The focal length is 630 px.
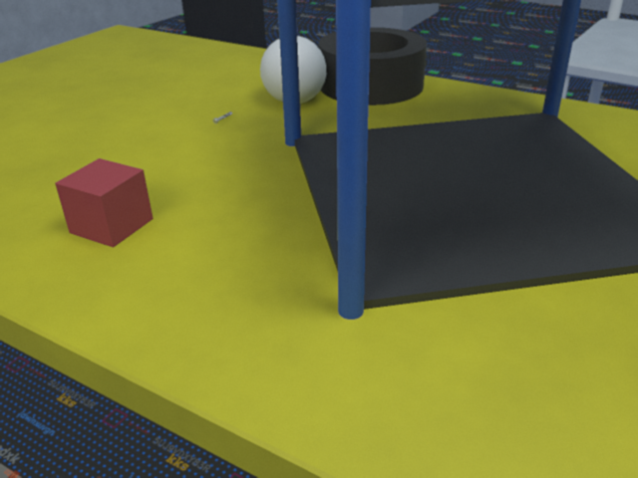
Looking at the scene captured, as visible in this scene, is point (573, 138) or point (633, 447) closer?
point (633, 447)

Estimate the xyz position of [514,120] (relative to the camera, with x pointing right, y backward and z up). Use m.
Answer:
(0.182, -0.584, 0.110)

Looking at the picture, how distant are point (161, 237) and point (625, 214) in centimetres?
32.8

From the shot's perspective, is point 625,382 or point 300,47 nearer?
point 625,382

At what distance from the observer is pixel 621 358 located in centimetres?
33.5

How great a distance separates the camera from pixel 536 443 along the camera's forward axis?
29.1 cm

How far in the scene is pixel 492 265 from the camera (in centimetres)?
39.6

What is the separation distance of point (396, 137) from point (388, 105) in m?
0.095

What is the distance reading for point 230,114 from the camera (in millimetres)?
624

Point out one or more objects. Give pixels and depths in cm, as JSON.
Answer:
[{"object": "block", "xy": [105, 201], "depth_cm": 41.6}, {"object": "ball", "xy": [307, 70], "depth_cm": 60.7}]

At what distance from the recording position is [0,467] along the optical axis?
106.0cm

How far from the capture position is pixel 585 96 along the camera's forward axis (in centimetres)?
240.3

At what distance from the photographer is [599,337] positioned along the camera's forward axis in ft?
1.147

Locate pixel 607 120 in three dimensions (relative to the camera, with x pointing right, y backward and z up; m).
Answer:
(0.274, -0.596, 0.112)

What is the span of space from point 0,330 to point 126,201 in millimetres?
114

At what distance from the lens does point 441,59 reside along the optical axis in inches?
110.63

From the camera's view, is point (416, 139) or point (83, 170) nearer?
point (83, 170)

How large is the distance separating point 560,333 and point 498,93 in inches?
14.82
